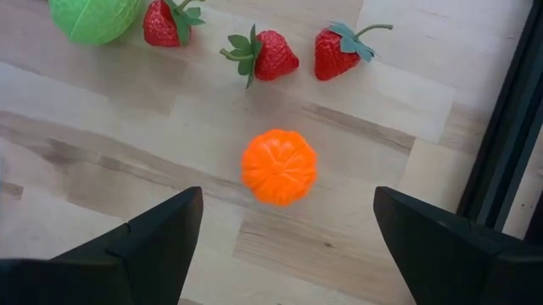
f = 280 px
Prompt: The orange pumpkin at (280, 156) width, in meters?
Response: About 0.047 meters.

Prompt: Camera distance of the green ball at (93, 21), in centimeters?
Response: Roughly 17.1 centimeters from the viewpoint.

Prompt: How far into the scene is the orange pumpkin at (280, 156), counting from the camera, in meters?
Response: Depth: 0.174 meters.

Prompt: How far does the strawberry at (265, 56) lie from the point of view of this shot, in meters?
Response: The depth is 0.179 meters.

